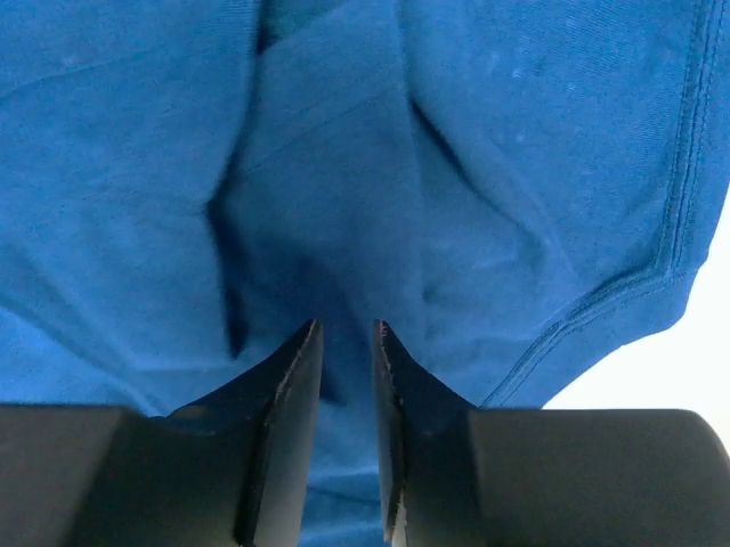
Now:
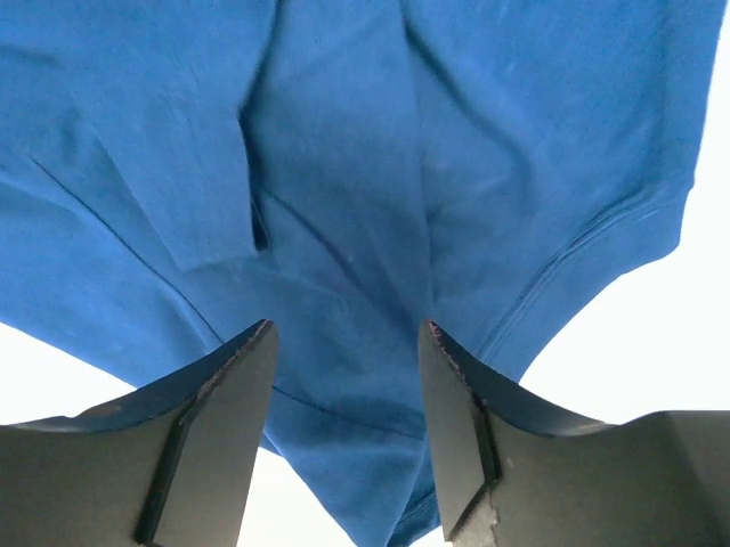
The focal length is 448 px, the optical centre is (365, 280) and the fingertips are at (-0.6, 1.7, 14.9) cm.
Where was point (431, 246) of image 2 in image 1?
[428, 325]
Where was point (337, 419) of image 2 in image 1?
[326, 496]
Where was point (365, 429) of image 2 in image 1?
[352, 502]
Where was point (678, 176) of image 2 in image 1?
[688, 251]
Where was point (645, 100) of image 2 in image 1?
[658, 175]
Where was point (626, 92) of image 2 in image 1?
[641, 167]
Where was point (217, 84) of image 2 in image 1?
[176, 175]
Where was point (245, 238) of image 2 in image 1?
[219, 343]
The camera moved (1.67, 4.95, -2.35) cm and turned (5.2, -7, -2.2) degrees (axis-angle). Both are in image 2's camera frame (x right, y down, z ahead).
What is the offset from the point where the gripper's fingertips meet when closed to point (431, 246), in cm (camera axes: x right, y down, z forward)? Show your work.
In image 1: (428, 325)
Lens distortion: small
Without the rotation = (428, 325) rotated by (-5.2, 7, 2.2) degrees = (484, 372)
Shift in y = 372 − 246 = 126 px
Pixels from centre = 372 − 280 = 92 px
Depth = (focal length × move down − pixels from centre × move ahead) ÷ shift = (448 × 4.95 − 92 × (-2.35)) ÷ 126 = (2217.6 − (-216.2)) ÷ 126 = 2433.8 ÷ 126 = 19.3 cm
Right of the camera = (x − centre x) × depth ÷ focal length = (431 − 365) × 19.3 ÷ 448 = 2.8 cm
Down from the camera = (y − centre y) × depth ÷ focal length = (246 − 280) × 19.3 ÷ 448 = -1.5 cm
Offset = (right, down, depth) − fingertips = (2.8, -1.5, 19.3) − (-0.6, 1.7, 14.9) = (3.4, -3.2, 4.4) cm
Is that point where the fingertips would close? no
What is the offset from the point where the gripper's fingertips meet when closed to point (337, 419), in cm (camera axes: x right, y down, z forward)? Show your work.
In image 1: (326, 496)
Lens distortion: small
Without the rotation = (326, 496) rotated by (-5.2, 7, 2.2) degrees = (371, 547)
Shift in y = 547 − 419 = 128 px
Pixels from centre = 547 − 280 = 267 px
Depth = (focal length × move down − pixels from centre × move ahead) ÷ shift = (448 × 4.95 − 267 × (-2.35)) ÷ 128 = (2217.6 − (-627.45)) ÷ 128 = 2845.05 ÷ 128 = 22.2 cm
Right of the camera = (x − centre x) × depth ÷ focal length = (337 − 365) × 22.2 ÷ 448 = -1.4 cm
Down from the camera = (y − centre y) × depth ÷ focal length = (419 − 280) × 22.2 ÷ 448 = 6.9 cm
Offset = (right, down, depth) − fingertips = (-1.4, 6.9, 22.2) − (-0.6, 1.7, 14.9) = (-0.8, 5.2, 7.3) cm
Is that point where the fingertips would close? no
